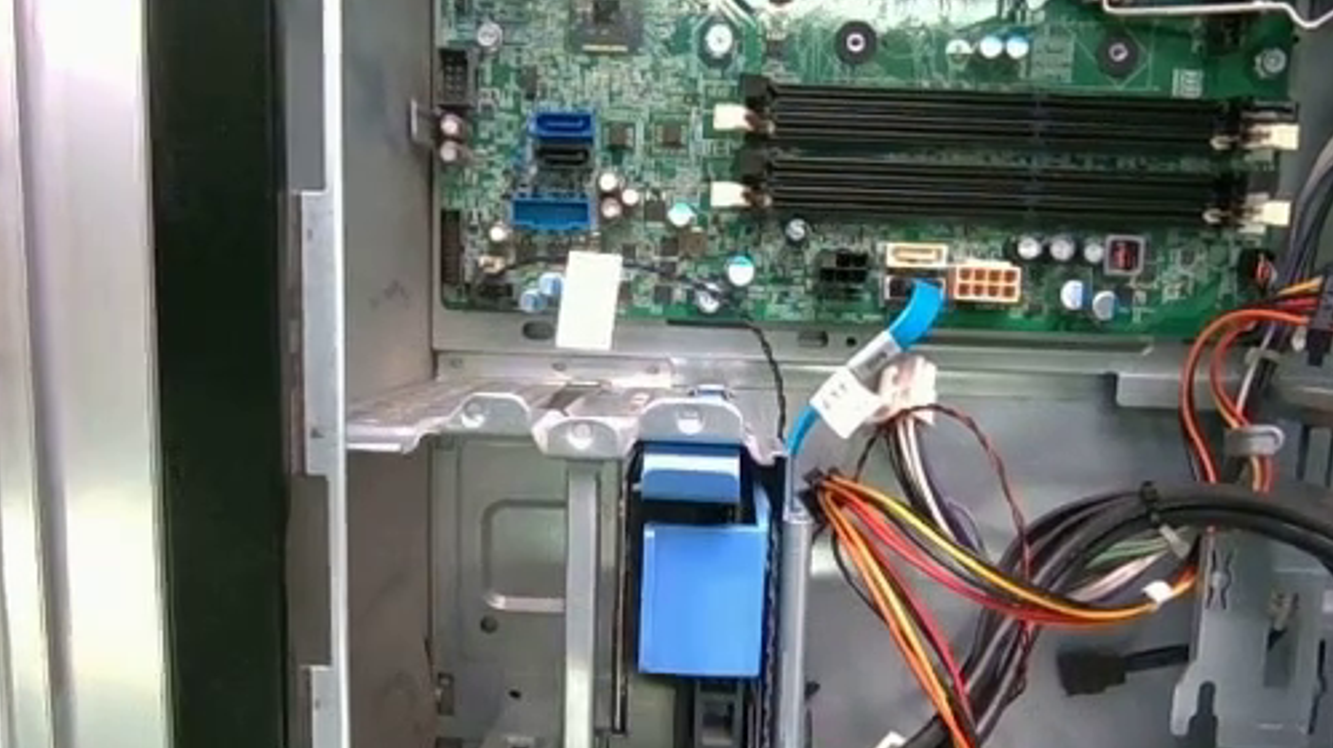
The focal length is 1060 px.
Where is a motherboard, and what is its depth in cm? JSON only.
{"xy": [792, 52], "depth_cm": 30.1}
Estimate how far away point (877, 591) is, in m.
0.269
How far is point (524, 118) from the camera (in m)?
0.304
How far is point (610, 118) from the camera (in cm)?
30.4
